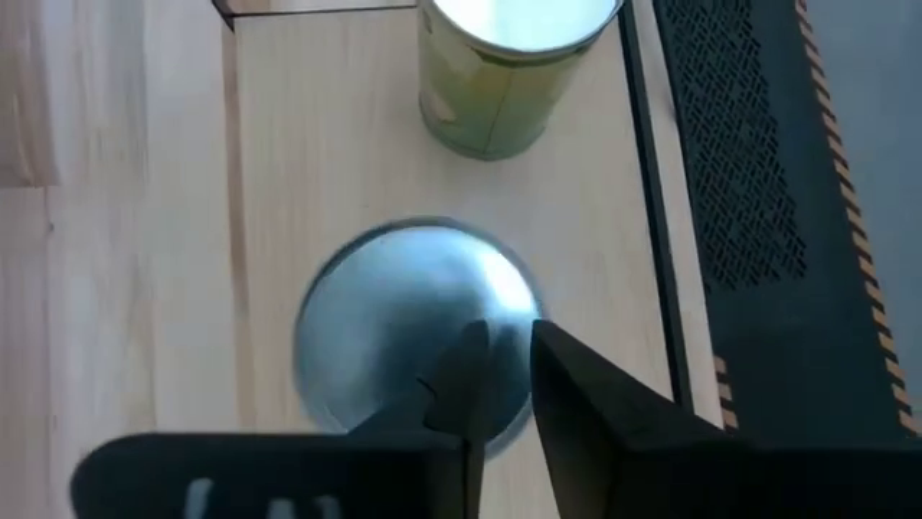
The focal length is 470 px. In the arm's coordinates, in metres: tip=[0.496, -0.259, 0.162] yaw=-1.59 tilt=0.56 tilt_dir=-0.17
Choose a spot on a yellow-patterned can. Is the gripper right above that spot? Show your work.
Yellow-patterned can: at (504, 48)
Where the gripper would land: (459, 351)
Gap right in the picture ≈ 0.001 m
Gap up in the picture ≈ 0.086 m
Picture right, in the arm's axes = (cos(yaw), sin(yaw)) = (cos(-1.59), sin(-1.59)) = (-0.019, -1.000)
Picture up, in the arm's axes = (-sin(yaw), cos(yaw)) = (1.000, -0.019)
Move = gap right × picture right + gap up × picture up = 0.001 × (-0.019, -1.000) + 0.086 × (1.000, -0.019) = (0.086, -0.003) m
Goal = tip + move = (0.496, -0.259) + (0.086, -0.003) = (0.582, -0.262) m
Distance to move = √(0.086² + (-0.003)²) = 0.086 m
Lined up (within 0.02 m)? 0.086 ≥ 0.02, so no
